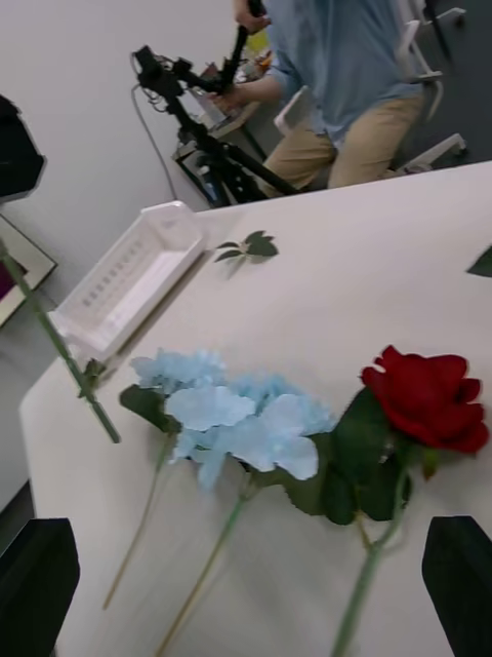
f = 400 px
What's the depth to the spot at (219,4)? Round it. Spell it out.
two hundred fifty-five centimetres
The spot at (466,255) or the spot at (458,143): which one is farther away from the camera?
the spot at (458,143)
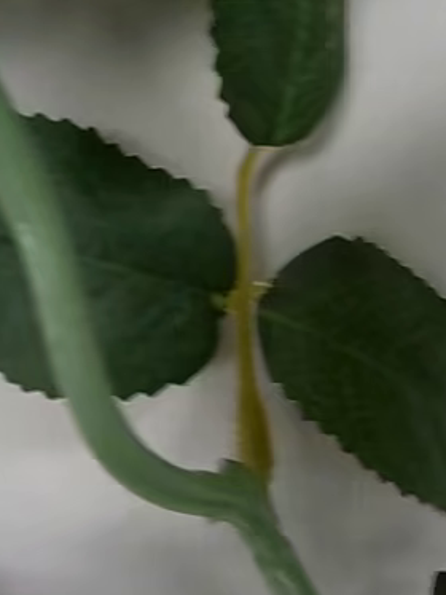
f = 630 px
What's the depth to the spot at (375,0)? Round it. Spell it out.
nine centimetres
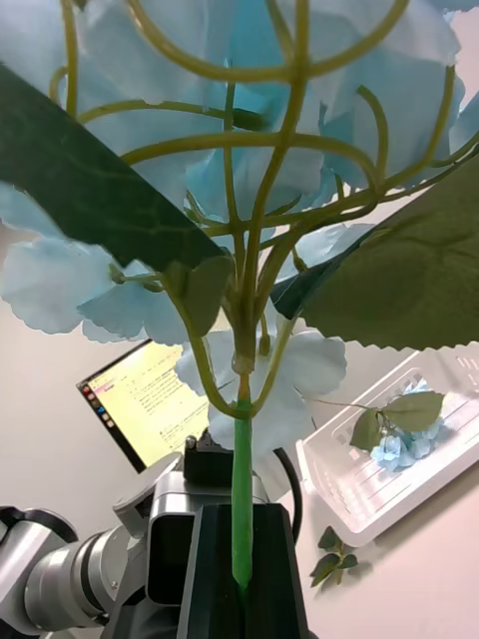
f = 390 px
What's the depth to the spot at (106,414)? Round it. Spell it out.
one hundred eighty-seven centimetres
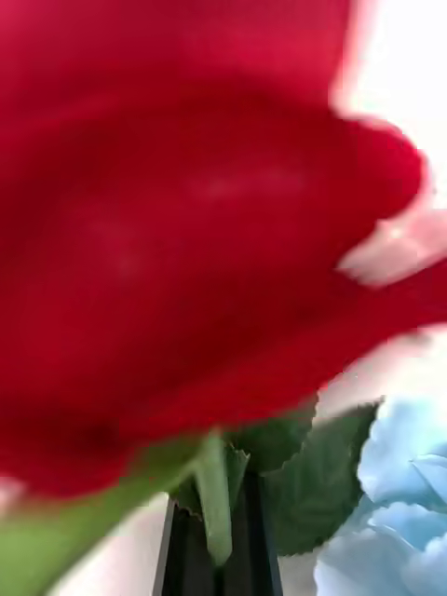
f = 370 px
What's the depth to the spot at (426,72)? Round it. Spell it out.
eleven centimetres
